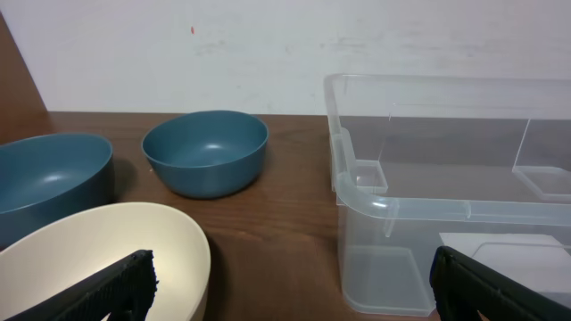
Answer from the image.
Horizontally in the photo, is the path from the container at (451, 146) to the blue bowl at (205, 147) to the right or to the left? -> Left
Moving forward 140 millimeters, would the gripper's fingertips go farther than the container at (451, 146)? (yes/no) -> No
